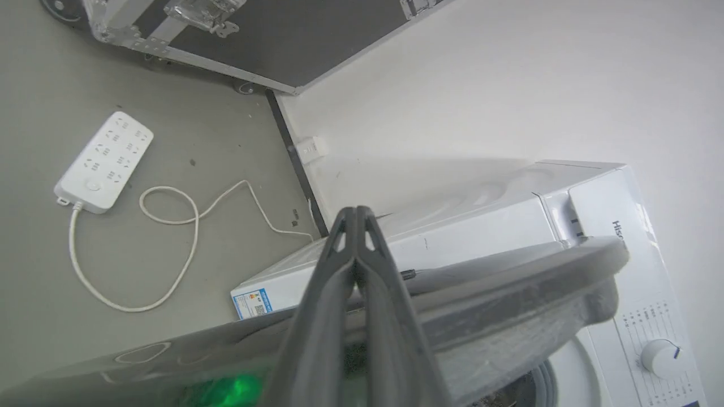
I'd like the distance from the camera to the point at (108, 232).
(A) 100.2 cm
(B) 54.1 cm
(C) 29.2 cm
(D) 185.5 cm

(B) 54.1 cm

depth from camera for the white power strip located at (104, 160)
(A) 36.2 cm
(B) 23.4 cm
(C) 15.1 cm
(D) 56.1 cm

(D) 56.1 cm

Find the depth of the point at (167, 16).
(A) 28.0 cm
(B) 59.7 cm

(B) 59.7 cm

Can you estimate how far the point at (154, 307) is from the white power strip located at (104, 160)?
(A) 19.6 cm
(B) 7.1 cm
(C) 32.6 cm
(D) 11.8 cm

(C) 32.6 cm

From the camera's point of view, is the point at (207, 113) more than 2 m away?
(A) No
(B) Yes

(A) No

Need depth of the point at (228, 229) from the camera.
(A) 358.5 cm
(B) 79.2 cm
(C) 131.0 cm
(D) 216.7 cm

(B) 79.2 cm

